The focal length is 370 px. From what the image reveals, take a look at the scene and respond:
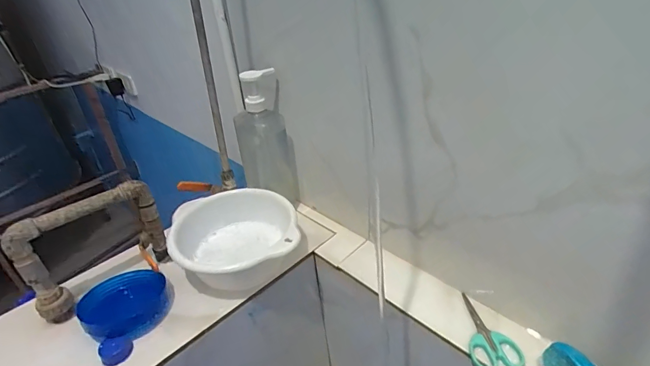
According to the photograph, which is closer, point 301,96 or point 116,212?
point 116,212

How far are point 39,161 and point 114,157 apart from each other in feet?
0.86

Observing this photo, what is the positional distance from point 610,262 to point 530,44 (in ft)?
0.82

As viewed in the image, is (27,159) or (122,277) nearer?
(122,277)

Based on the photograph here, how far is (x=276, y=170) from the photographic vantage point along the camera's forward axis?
77.0 cm

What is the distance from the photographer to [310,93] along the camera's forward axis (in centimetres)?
69.6

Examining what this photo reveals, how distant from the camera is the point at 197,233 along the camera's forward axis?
681 mm

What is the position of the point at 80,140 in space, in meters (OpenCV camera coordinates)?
(-1.257, -0.219, 1.909)

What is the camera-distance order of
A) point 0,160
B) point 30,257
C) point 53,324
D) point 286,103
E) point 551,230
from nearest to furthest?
point 551,230 → point 30,257 → point 53,324 → point 286,103 → point 0,160

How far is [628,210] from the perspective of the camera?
360 mm

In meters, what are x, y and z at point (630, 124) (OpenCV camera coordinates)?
(0.276, -0.052, 0.336)

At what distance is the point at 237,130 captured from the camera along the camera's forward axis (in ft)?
2.18

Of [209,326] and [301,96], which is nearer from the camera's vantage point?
[209,326]

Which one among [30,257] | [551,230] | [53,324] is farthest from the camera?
[53,324]

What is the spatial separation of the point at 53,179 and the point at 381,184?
149.0cm

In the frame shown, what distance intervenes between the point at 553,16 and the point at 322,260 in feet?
1.59

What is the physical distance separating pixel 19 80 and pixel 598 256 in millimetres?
2022

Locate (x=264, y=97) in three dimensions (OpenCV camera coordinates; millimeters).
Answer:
(-108, -151, 657)

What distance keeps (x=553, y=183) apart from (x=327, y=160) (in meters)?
0.43

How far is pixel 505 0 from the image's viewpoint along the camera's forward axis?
37.4 centimetres

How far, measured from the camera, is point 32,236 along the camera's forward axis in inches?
20.15

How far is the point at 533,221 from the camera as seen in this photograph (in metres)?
0.44

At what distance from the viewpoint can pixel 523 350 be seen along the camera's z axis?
481 mm
